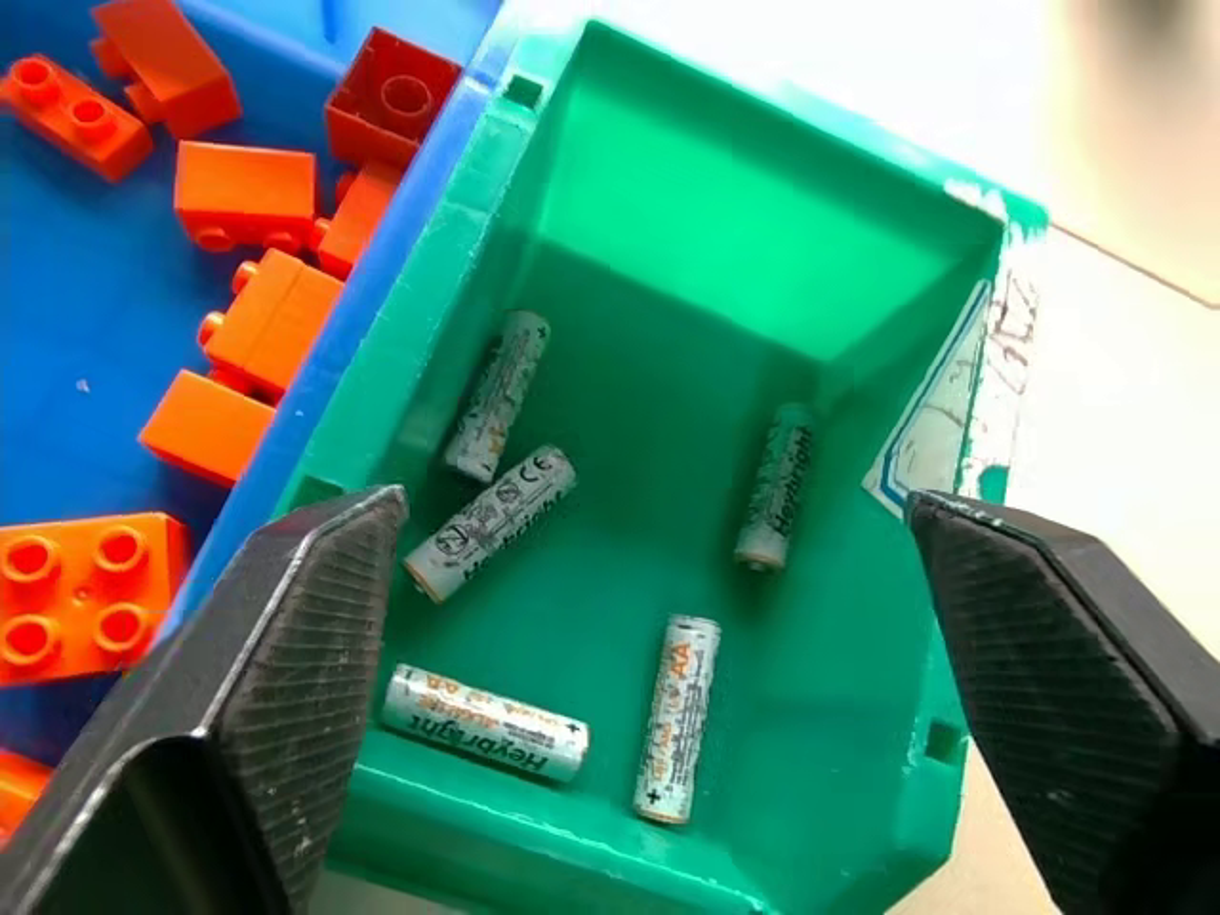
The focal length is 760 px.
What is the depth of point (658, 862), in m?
0.128
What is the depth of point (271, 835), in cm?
6.1
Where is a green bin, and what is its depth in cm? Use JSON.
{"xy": [731, 248], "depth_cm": 20.2}
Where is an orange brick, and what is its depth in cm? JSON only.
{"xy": [90, 582], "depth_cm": 14.5}
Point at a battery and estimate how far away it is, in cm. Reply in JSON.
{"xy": [447, 713], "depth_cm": 16.3}
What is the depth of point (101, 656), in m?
0.141
